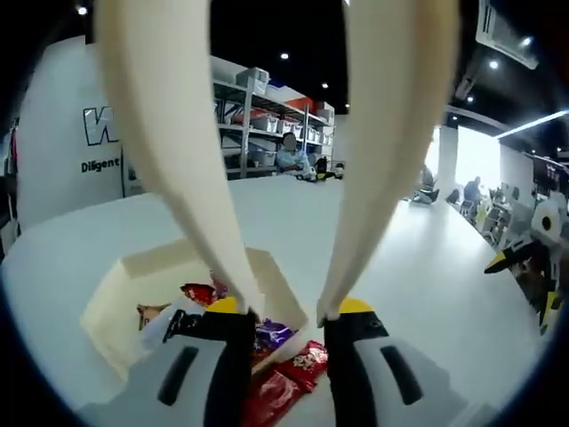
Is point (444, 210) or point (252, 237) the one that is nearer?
point (252, 237)

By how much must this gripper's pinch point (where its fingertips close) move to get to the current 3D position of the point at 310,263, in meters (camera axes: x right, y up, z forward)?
(0.035, -0.021, 0.138)

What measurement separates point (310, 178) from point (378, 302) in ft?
3.019

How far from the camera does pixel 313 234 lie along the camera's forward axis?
0.364 metres

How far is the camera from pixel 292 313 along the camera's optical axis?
133mm

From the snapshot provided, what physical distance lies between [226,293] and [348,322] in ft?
0.397

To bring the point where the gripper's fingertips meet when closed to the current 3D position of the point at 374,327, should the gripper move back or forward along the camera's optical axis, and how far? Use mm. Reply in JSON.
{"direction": "back", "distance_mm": 56}

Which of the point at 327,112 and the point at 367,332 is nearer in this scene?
the point at 367,332

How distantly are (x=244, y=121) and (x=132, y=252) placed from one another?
7.476 feet

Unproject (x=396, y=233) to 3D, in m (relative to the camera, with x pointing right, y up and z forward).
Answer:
(0.254, -0.045, 0.387)

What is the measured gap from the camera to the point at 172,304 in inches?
4.63

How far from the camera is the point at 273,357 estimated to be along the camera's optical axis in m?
0.087

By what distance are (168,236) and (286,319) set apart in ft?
0.922

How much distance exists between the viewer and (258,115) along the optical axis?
2.724m

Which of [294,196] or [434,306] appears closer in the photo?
[434,306]

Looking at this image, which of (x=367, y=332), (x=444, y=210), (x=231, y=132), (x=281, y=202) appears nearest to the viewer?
(x=367, y=332)

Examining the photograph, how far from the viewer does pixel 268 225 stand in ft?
1.292

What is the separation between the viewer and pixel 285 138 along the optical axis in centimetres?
226.5

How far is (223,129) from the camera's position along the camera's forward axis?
2060mm

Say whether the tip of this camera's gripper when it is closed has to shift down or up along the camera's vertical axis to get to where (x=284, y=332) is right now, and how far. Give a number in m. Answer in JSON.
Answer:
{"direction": "down", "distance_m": 0.033}

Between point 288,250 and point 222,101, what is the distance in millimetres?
2891

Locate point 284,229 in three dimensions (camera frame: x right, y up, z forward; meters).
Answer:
(-0.007, -0.030, 0.382)

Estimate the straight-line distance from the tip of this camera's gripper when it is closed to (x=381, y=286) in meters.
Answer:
0.157

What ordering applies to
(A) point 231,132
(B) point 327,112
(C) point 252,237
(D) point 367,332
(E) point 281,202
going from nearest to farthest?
1. (D) point 367,332
2. (C) point 252,237
3. (E) point 281,202
4. (A) point 231,132
5. (B) point 327,112

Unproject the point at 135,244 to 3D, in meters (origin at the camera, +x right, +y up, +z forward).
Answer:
(-0.271, -0.053, 0.249)

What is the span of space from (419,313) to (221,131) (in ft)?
8.544

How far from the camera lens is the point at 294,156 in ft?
7.341
